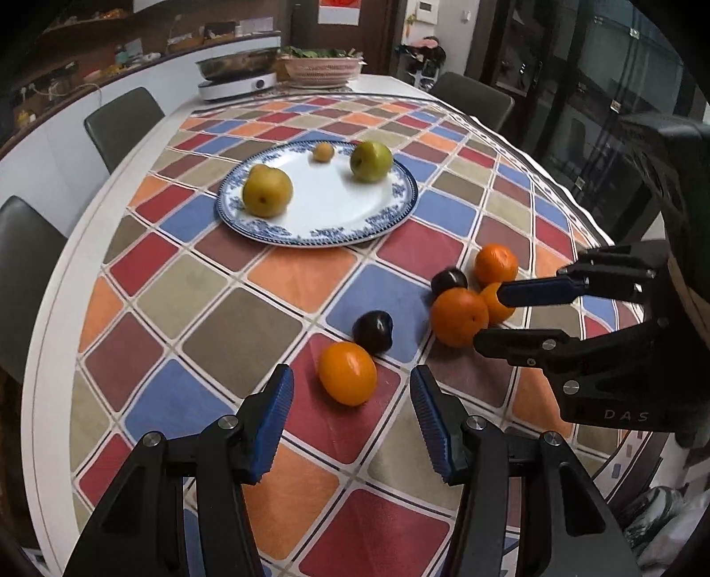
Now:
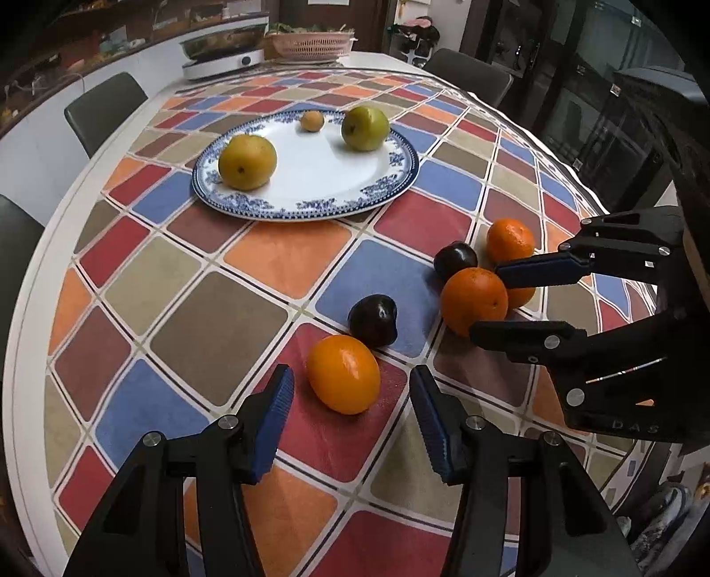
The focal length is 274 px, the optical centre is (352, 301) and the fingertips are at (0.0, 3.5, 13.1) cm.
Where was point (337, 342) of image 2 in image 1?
[343, 347]
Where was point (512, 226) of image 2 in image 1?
[498, 251]
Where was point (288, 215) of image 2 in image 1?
[303, 241]
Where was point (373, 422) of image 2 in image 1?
[371, 414]
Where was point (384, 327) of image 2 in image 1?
[382, 337]
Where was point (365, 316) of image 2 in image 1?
[366, 328]
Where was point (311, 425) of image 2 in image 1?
[319, 413]
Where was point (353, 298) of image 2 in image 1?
[357, 313]
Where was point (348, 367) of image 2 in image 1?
[352, 367]
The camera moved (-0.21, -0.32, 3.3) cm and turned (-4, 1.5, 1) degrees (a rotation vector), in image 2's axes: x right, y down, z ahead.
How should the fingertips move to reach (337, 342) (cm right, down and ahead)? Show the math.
Match in image 1: (343, 347)
Lens distortion: small
Without the rotation = (343, 347) rotated by (4, -1.5, -1) degrees = (337, 328)
Parallax in y = 328 − 342 = -14 px
Pixels from centre = 328 − 301 = 27 px
Depth = (focal length × move down − pixels from centre × move ahead) ÷ parallax = (274 × (-0.32) − 27 × 3.3) ÷ (-14) = (-87.68 − 89.1) ÷ (-14) = -176.78 ÷ (-14) = 12.6 cm
Right of the camera = (x − centre x) × depth ÷ focal length = (337 − 352) × 12.6 ÷ 274 = -0.7 cm
Down from the camera = (y − centre y) × depth ÷ focal length = (342 − 301) × 12.6 ÷ 274 = 1.9 cm
Offset = (right, down, depth) − fingertips = (-0.7, 1.9, 12.6) − (0.0, 3.5, 13.1) = (-0.7, -1.6, -0.5) cm
Is that point where the fingertips would close? maybe
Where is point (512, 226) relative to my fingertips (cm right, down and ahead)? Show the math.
Match in image 1: (498, 251)
Lens distortion: too large to triangulate
Estimated depth ≈ 17.0 cm
Right of the camera ≈ 11.8 cm
Down from the camera ≈ -5.5 cm
Offset = (right, down, depth) − fingertips = (11.8, -5.5, 17.0) − (0.0, 3.5, 13.1) = (11.8, -9.0, 3.9) cm
Is that point where the fingertips would close? no
